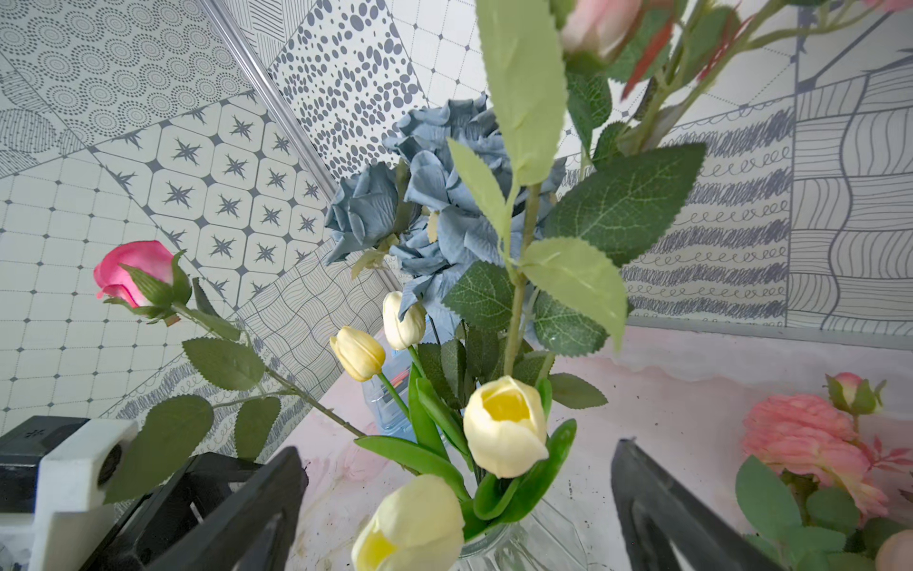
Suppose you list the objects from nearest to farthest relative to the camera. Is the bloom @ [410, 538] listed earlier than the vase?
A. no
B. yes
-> B.
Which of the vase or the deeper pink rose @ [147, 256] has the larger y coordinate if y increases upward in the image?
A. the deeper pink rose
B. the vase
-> A.
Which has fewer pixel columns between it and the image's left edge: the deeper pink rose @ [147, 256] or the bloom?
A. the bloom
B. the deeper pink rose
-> B.
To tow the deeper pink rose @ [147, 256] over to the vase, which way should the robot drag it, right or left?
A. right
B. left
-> A.
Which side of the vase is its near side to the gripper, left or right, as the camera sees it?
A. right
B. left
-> B.
